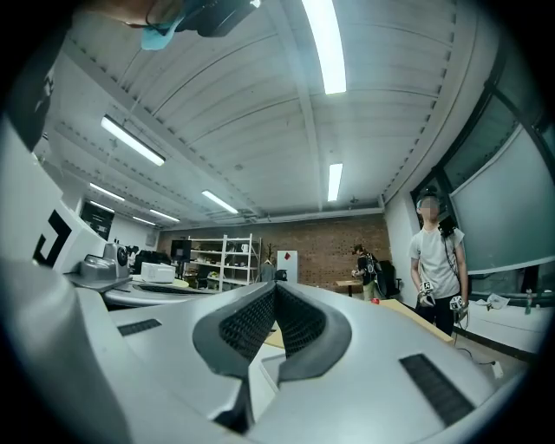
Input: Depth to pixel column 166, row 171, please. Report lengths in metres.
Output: approximately 2.25 metres
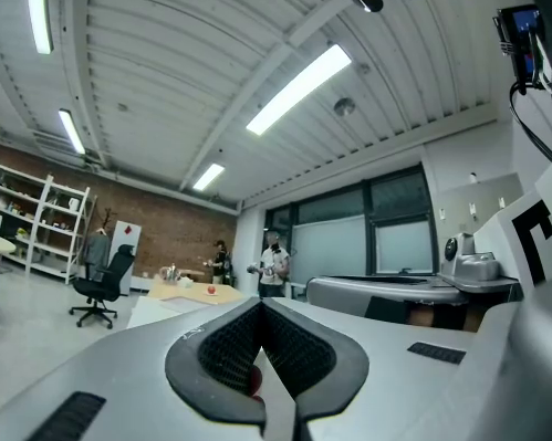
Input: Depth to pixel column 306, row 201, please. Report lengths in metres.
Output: approximately 3.61 metres
